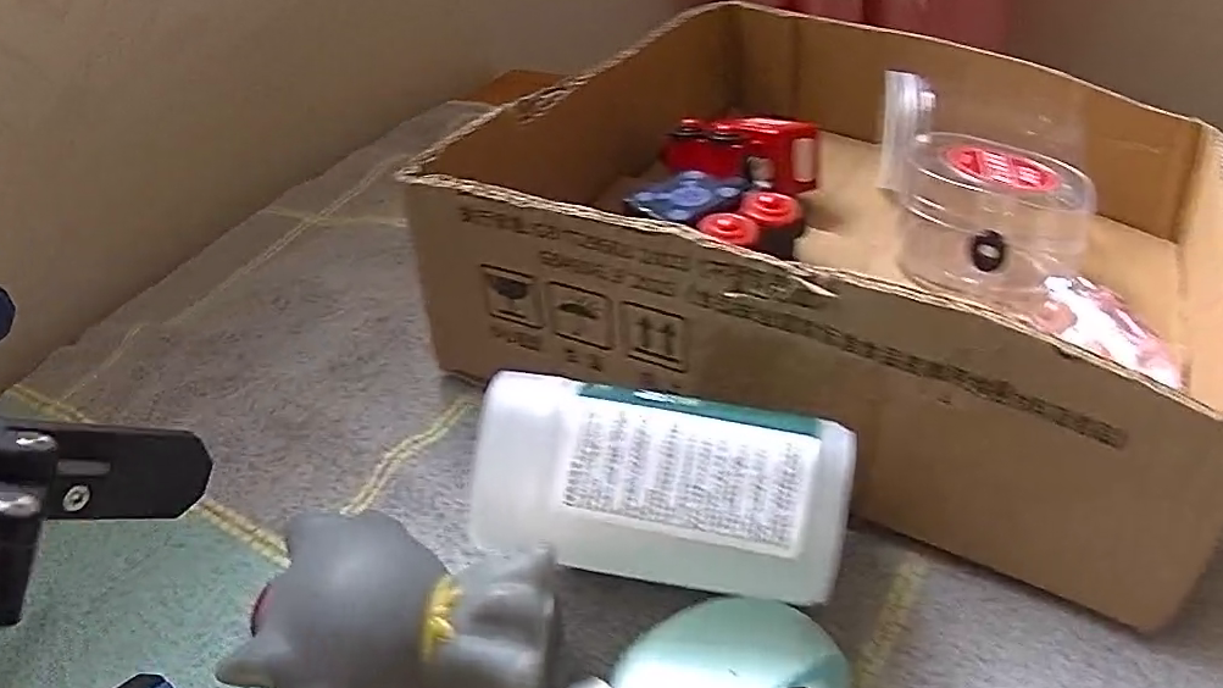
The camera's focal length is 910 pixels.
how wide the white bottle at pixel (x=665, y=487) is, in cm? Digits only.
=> 4
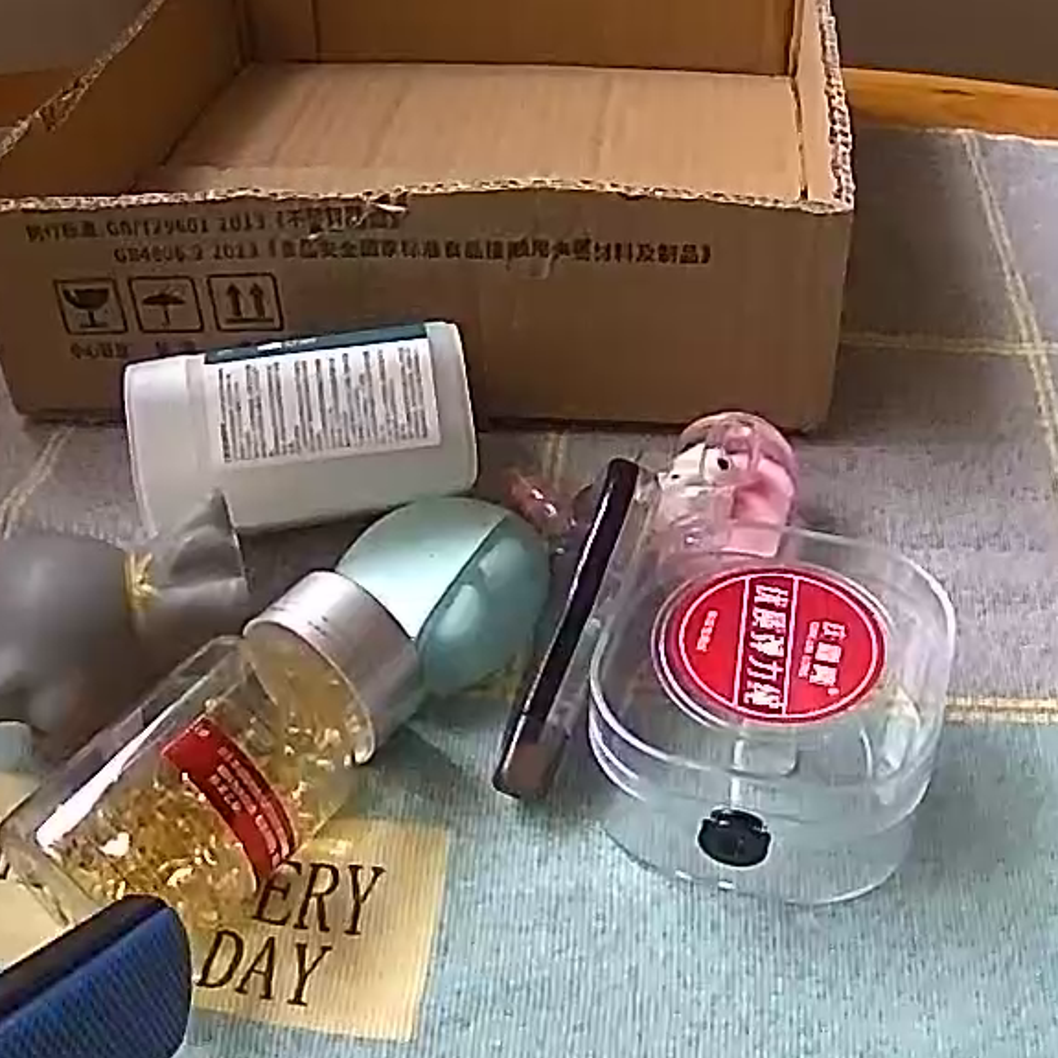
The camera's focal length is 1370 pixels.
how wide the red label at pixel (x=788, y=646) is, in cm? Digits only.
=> 5
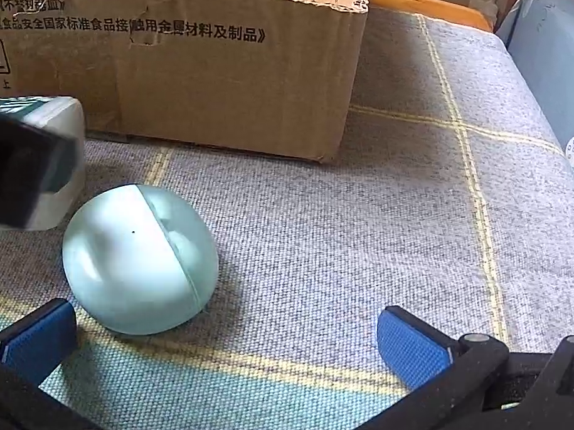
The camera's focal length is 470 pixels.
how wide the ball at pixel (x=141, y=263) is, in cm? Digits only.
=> 5
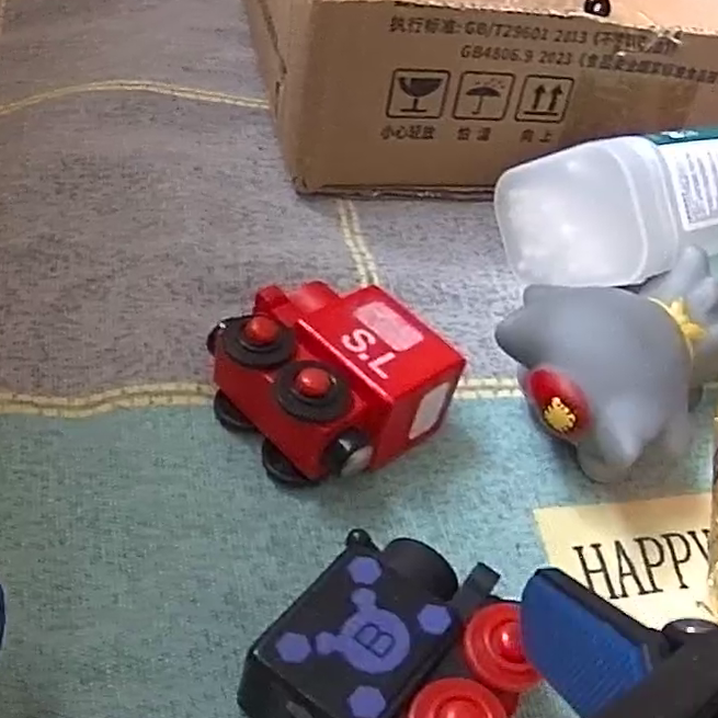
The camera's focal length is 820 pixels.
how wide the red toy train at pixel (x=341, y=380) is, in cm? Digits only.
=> 6
